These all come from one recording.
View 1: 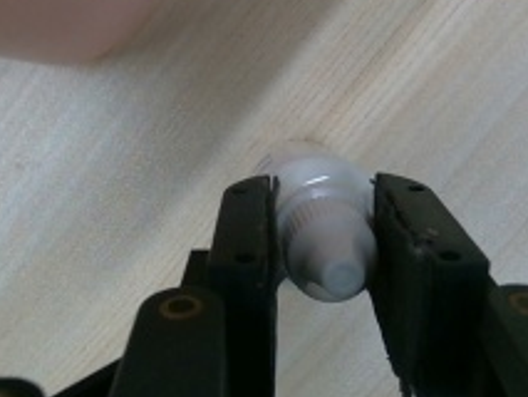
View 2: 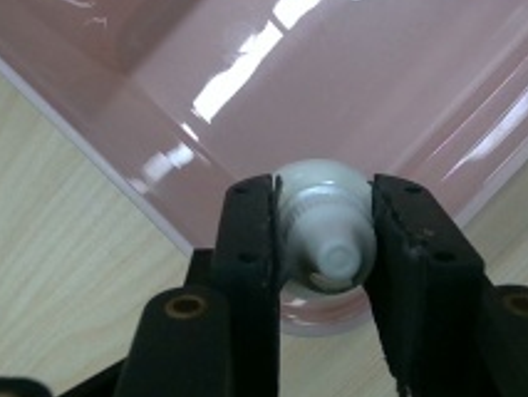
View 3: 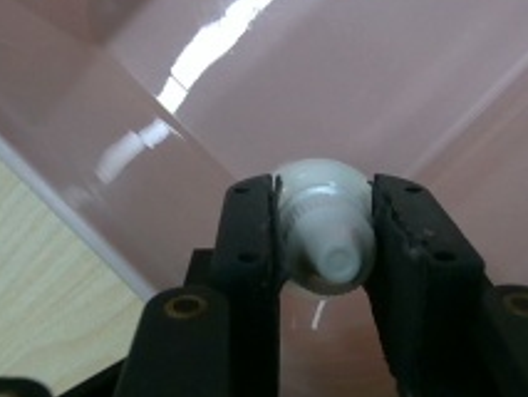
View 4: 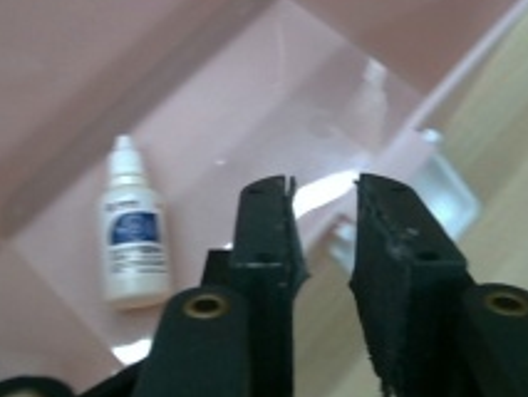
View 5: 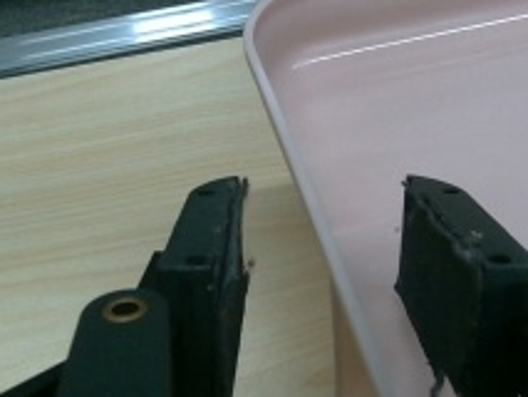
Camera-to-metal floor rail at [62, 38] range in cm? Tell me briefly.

About 104.0 centimeters from the camera.

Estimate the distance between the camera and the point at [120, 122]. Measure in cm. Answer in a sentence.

It's roughly 24.9 centimeters from the lens.

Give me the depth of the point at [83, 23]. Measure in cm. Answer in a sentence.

I'd estimate 107.4 centimeters.

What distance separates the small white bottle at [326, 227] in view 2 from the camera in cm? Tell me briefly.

Roughly 9.4 centimeters.

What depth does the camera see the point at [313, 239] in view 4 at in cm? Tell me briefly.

Estimated at 12.4 centimeters.

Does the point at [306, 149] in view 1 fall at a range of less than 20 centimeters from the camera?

Yes

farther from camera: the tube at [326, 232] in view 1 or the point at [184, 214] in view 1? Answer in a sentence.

The more distant is the point at [184, 214] in view 1.

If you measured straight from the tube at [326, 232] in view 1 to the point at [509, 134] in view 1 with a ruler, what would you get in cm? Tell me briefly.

Somewhere around 9.6 centimeters.

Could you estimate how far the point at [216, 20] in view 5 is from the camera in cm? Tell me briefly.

Maybe 106.8 centimeters.

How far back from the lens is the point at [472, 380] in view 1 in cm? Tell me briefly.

7.7 centimeters.

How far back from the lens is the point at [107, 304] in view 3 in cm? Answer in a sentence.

The point at [107, 304] in view 3 sits about 23.0 centimeters away.

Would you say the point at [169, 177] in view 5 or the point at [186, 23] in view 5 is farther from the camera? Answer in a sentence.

The more distant is the point at [186, 23] in view 5.

